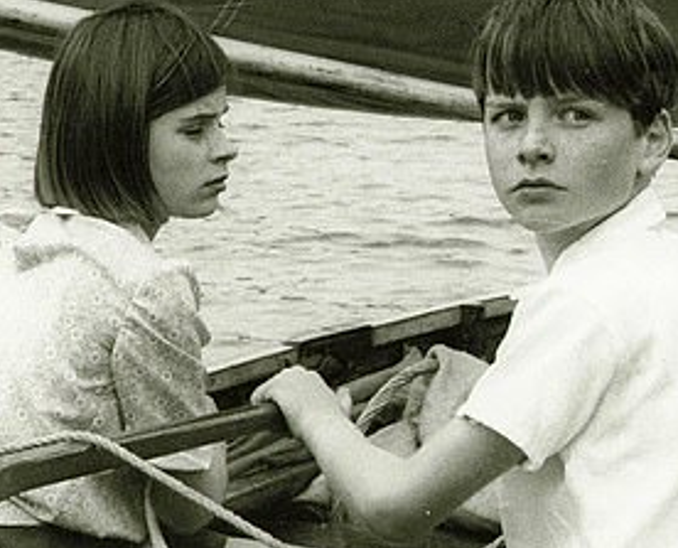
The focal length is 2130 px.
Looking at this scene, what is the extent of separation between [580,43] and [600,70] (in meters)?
0.04

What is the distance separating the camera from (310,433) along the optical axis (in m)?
2.88

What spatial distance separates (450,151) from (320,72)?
15.8 m

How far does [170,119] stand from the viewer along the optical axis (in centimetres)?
331

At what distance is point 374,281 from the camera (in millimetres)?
13859

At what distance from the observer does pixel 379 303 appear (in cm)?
1319

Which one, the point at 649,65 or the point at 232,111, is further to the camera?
the point at 232,111

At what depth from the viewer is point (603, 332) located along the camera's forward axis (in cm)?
267

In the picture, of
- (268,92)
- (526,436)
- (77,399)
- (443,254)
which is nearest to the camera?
(526,436)

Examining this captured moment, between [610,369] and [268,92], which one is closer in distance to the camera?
[610,369]

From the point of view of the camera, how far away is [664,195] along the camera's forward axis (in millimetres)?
18047

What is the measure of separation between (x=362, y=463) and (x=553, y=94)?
1.78ft

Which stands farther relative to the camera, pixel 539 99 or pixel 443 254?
pixel 443 254

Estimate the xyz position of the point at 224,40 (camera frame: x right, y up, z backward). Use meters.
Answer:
(-0.27, 0.55, -5.00)

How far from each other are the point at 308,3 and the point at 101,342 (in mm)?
2192

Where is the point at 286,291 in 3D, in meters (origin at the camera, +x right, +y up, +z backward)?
(-0.33, -0.11, -13.35)

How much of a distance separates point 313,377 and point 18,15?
1959 mm

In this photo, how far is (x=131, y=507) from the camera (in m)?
3.16

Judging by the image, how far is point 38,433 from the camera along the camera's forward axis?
312 cm

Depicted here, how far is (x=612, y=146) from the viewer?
9.21 ft

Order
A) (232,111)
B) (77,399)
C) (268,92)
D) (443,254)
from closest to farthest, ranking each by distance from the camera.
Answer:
(77,399), (268,92), (443,254), (232,111)

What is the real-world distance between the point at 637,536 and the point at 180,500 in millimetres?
808

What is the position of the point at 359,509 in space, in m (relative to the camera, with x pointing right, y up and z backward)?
(0.03, -0.30, -2.76)
